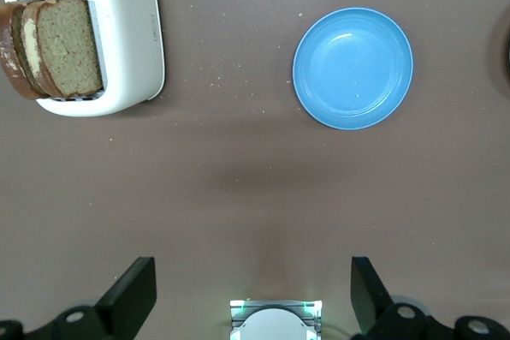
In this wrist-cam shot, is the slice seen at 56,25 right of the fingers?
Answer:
Nope.
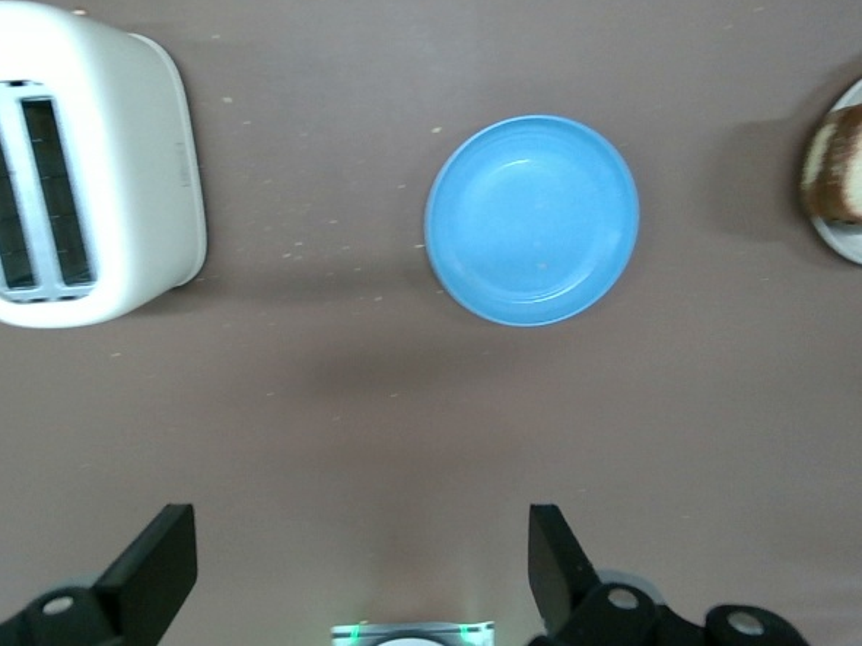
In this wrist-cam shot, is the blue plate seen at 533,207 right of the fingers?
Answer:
Yep.
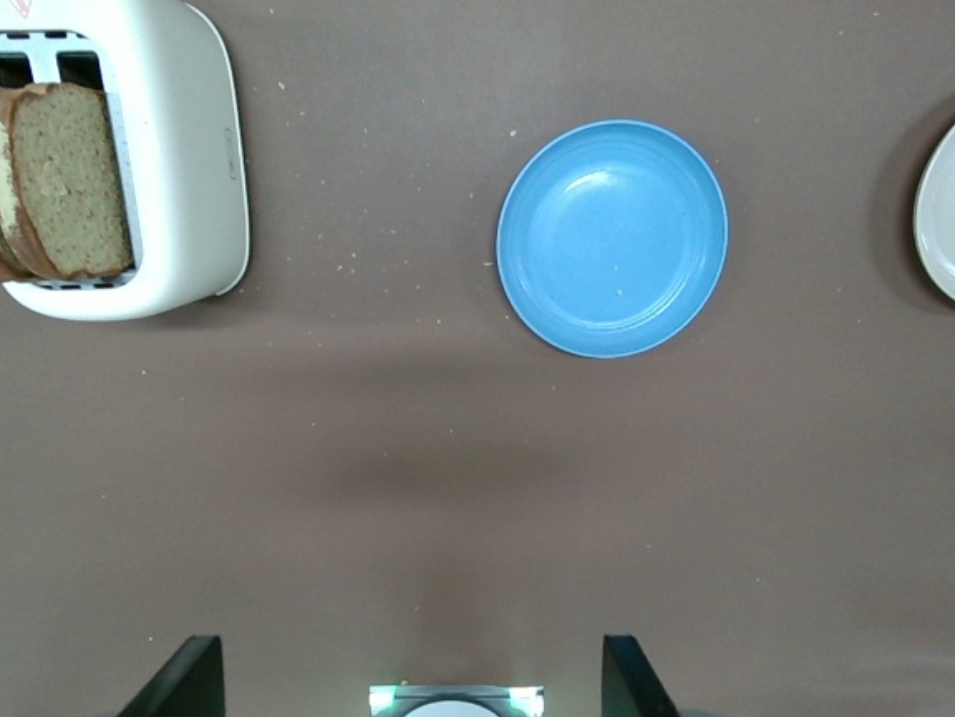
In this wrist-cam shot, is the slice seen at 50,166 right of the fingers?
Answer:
Nope.
